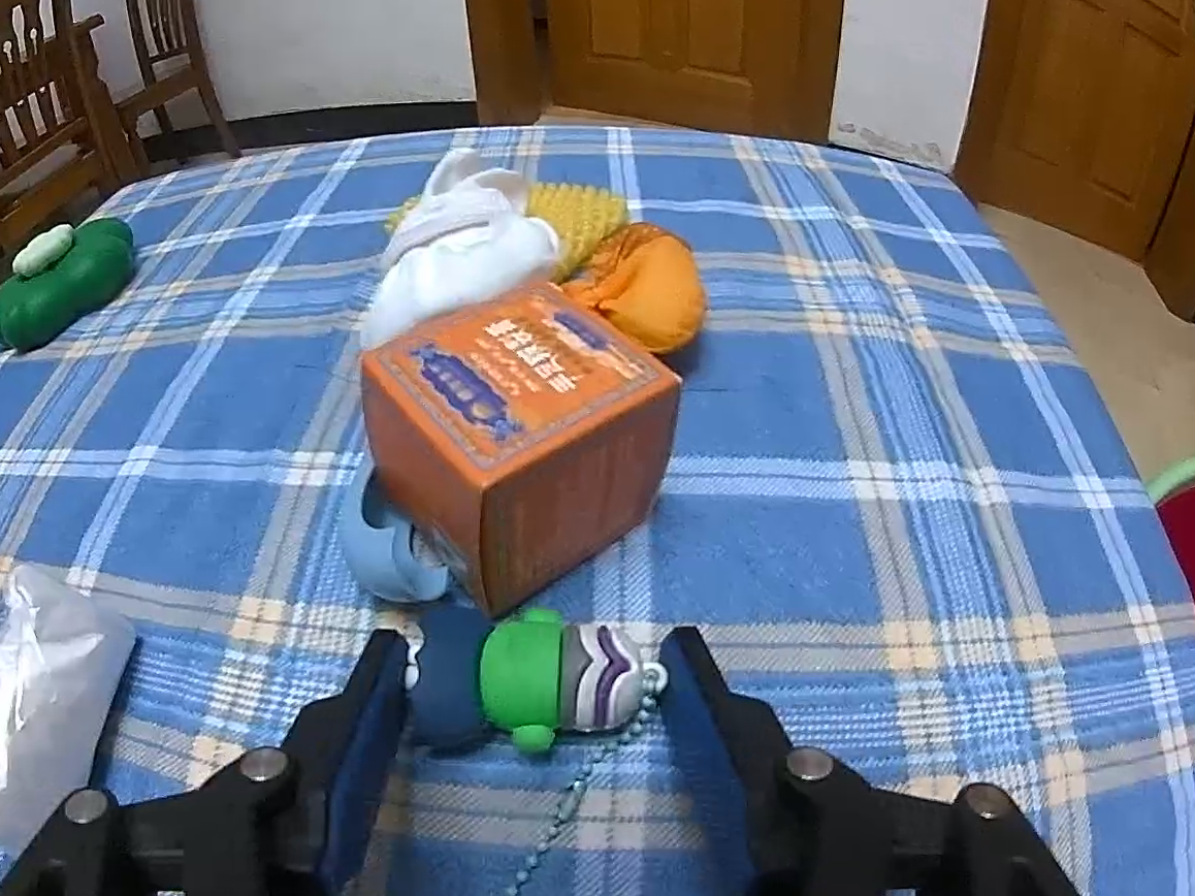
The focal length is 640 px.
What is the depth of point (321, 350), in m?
0.20
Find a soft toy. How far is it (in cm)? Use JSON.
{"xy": [51, 290], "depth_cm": 22.8}
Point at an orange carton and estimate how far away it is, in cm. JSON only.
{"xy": [520, 425], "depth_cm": 10.7}
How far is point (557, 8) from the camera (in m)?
1.56
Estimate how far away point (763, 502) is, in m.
0.15
